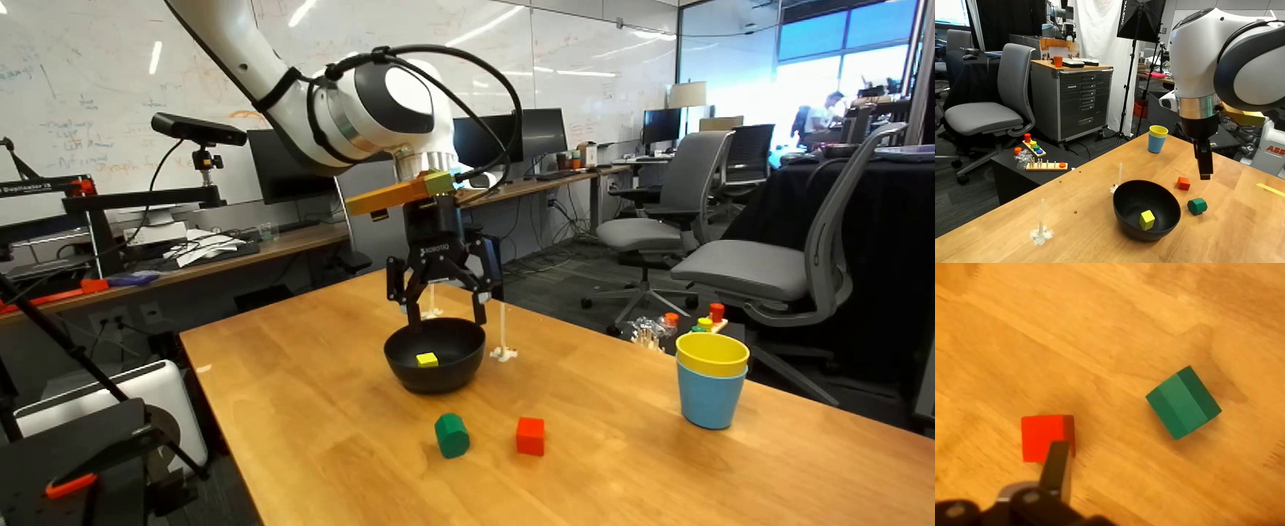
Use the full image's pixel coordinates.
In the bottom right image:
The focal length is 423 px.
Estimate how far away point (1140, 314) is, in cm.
32.2
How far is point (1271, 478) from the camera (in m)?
0.302
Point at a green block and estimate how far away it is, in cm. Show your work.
Position in the image: (1184, 403)
Opposite edges: (1166, 380), (1199, 427)
Apparent span = sqrt((1199 - 1166)^2 + (427 - 380)^2) = 57 px
Real span: about 3.8 cm
Distance from the camera = focal length * real span / apparent span = 423 * 3.8 / 57 = 28.2 cm
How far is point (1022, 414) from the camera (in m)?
0.339
